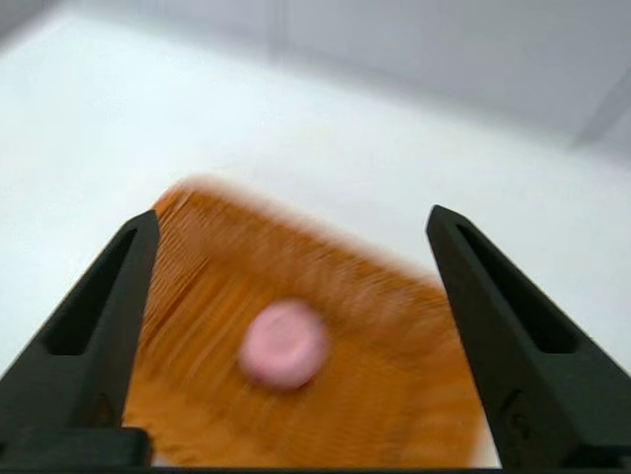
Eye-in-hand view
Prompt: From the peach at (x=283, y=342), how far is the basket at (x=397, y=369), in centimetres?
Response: 10.1 centimetres

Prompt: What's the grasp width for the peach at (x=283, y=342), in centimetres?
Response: 6.3 centimetres

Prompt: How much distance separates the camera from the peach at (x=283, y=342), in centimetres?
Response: 31.4 centimetres

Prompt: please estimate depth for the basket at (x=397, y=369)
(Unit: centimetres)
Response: 34.1 centimetres

